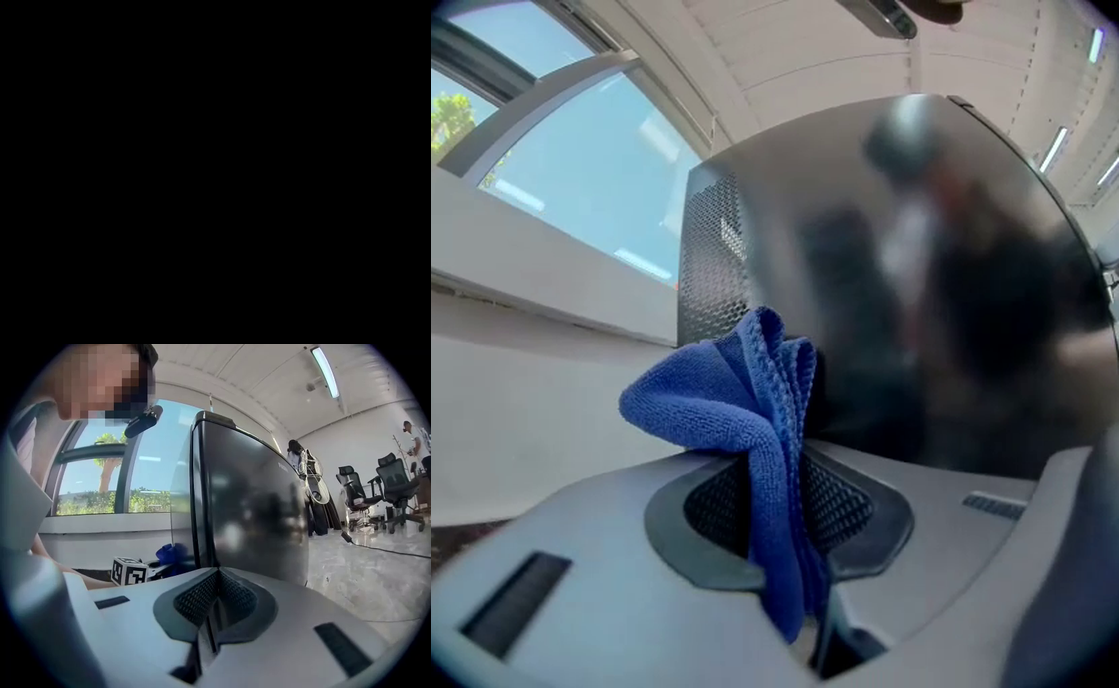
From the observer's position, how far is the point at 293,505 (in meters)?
0.213

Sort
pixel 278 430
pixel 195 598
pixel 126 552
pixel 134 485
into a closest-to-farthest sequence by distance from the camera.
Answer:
pixel 195 598
pixel 126 552
pixel 134 485
pixel 278 430

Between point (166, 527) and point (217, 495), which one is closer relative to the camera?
point (217, 495)

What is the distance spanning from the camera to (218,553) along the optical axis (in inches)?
4.93

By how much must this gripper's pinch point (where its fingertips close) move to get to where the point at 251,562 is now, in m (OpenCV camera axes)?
(0.054, 0.012, 0.028)

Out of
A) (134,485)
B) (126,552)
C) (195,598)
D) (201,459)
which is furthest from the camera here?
(134,485)

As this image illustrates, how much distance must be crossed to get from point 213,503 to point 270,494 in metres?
0.115

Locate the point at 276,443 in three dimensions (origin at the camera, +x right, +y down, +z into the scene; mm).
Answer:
(1477, -1858, 2024)

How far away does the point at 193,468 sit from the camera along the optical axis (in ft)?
0.465

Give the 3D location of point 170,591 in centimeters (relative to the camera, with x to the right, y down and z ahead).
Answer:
(-3.6, 5.6, 6.2)

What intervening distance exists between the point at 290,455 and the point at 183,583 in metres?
1.943

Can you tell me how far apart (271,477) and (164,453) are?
113.5 centimetres

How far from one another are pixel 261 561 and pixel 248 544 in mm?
38

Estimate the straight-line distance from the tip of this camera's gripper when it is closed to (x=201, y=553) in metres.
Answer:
0.026

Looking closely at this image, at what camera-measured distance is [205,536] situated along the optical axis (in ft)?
0.409

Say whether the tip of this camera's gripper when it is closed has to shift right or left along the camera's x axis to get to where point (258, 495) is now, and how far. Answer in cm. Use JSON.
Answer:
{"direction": "right", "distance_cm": 7.2}

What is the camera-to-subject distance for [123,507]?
24.71 inches

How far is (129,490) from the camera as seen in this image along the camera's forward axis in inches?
27.22

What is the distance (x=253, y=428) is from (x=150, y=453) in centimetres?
200.6

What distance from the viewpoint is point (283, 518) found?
180 mm

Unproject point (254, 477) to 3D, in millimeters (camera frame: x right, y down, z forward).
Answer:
(59, -67, 156)

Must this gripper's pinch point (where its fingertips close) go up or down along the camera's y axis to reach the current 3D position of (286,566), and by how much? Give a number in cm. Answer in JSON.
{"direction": "down", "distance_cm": 4.8}

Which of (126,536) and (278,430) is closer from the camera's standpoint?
(126,536)

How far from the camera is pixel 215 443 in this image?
0.415ft

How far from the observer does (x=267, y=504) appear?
0.162 meters

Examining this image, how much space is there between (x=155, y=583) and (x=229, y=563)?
86 millimetres
